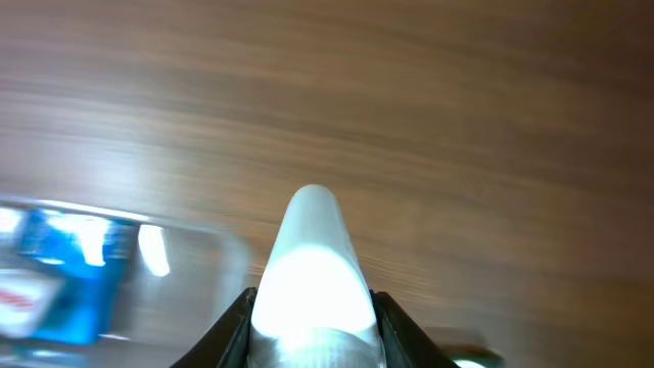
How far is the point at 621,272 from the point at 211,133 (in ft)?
1.43

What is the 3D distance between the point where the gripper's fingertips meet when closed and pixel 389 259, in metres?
0.24

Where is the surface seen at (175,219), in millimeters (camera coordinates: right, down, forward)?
(-150, 37, 334)

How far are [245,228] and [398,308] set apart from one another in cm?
27.2

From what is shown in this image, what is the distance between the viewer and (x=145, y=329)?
0.32 meters

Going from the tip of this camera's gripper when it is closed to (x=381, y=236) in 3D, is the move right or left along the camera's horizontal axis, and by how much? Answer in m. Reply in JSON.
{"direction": "right", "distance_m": 0.058}

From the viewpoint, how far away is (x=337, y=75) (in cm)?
35.9

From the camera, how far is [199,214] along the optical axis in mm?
335

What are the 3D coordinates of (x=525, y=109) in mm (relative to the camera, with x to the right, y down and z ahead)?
(216, -78, 352)

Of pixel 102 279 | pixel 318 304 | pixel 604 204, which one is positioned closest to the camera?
pixel 318 304

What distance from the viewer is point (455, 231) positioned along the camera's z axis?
1.081 ft

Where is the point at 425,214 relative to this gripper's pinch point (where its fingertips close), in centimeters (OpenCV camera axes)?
(10.2, -0.3, 23.8)

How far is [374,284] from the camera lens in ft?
1.06

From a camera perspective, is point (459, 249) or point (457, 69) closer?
point (459, 249)

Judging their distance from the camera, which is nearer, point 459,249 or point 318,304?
point 318,304

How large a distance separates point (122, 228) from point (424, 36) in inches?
14.95

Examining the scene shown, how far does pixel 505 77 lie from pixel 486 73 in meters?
0.02

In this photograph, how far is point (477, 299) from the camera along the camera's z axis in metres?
0.32

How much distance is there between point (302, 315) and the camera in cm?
7.6

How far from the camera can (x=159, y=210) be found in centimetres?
33.5

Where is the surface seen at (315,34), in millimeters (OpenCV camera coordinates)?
(-10, -165, 367)

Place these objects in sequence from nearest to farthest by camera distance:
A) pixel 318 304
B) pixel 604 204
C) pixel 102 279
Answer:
pixel 318 304, pixel 102 279, pixel 604 204

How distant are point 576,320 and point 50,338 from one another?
478 mm

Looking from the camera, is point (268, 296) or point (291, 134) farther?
point (291, 134)

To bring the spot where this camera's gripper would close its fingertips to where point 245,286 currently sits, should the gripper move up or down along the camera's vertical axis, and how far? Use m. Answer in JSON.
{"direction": "down", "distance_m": 0.067}

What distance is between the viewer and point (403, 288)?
32.1 cm
